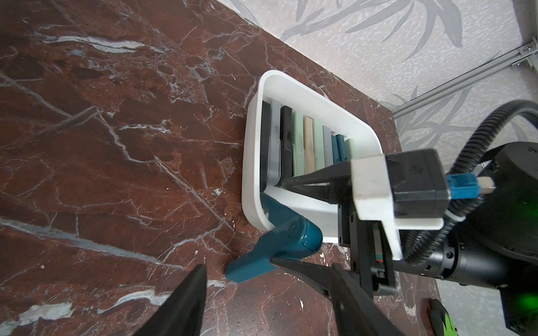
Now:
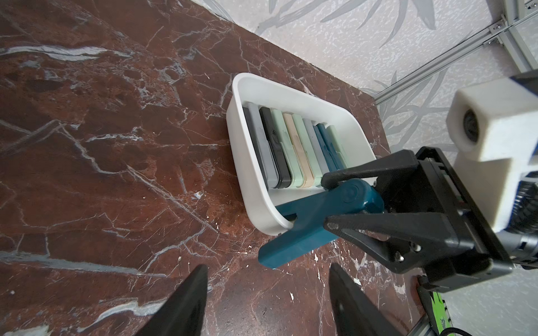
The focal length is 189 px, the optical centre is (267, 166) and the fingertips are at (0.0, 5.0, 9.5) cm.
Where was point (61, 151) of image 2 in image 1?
[96, 136]
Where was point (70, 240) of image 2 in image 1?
[97, 222]
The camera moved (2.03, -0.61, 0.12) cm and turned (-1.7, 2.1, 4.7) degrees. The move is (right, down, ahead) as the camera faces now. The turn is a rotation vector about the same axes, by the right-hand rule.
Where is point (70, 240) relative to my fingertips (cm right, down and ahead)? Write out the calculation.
In image 1: (97, 222)
Lens distortion: small
Corrected for the turn = (97, 222) rotated by (1.7, -2.1, -4.7) degrees = (91, 232)
Disparity in x = 91 - 70 = 21 px
Pixels from centre = 91 - 267 = -176 px
Depth = (focal length · move right - pixels from centre · move ahead) / disparity = (189 · 2.03 - (-176) · 0.12) / 21 = (383.67 - (-21.12)) / 21 = 404.79 / 21 = 19.3 cm
Right of the camera ≈ -20.3 cm
Down from the camera ≈ 7.0 cm
From the fingertips = (right, down, depth) - fingertips = (-20.3, 7.0, 19.3) - (0.0, 5.0, 9.5) = (-20.3, 2.0, 9.8) cm
If I closed now, would that point be between the fingertips? no
